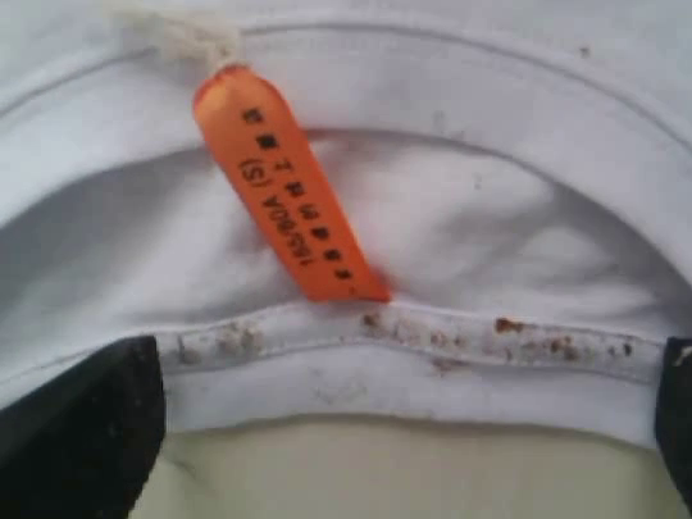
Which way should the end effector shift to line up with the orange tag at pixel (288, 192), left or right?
left
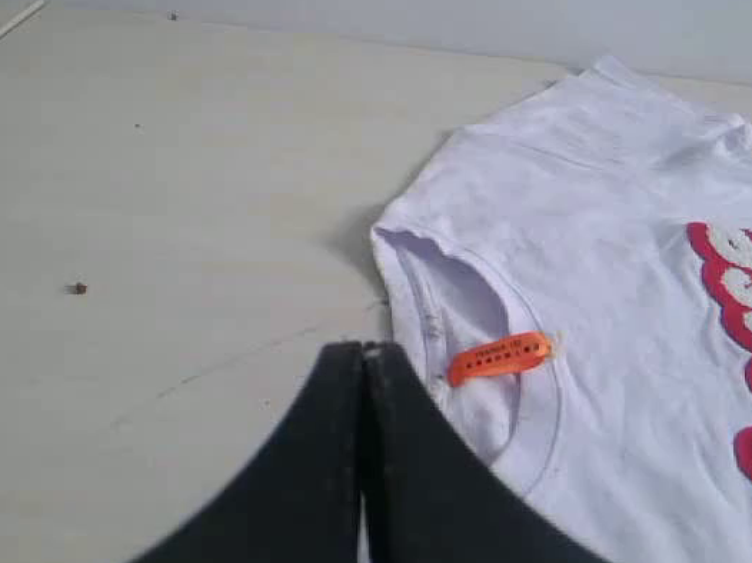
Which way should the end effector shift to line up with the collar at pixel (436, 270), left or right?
right
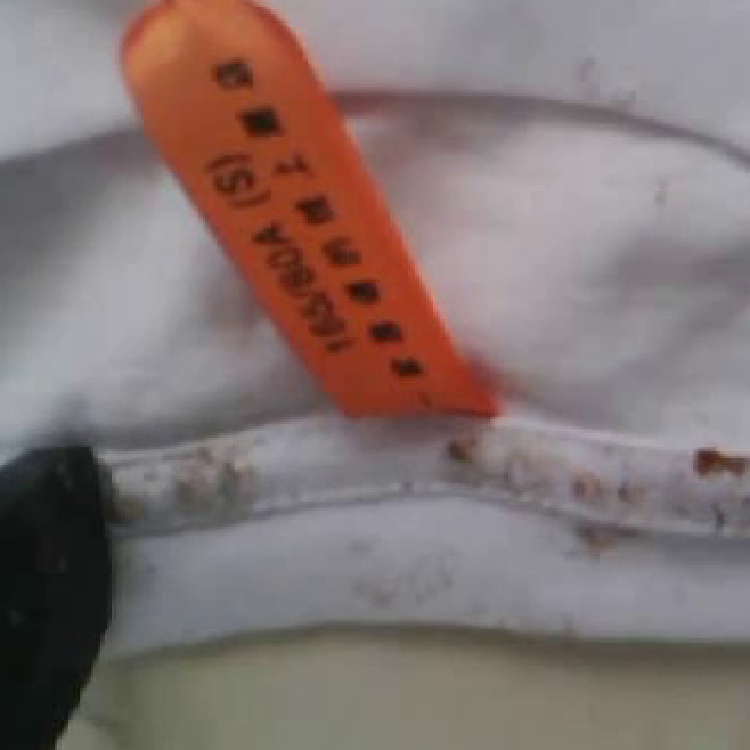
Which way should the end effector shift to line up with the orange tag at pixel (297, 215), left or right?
left
